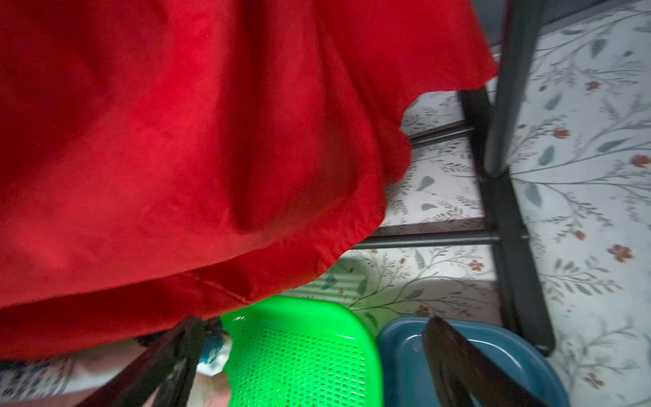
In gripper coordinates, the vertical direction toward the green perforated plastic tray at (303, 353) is down.
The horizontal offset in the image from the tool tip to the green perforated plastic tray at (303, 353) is 2.1 centimetres left.
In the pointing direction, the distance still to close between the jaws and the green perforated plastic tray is 16.5 centimetres.
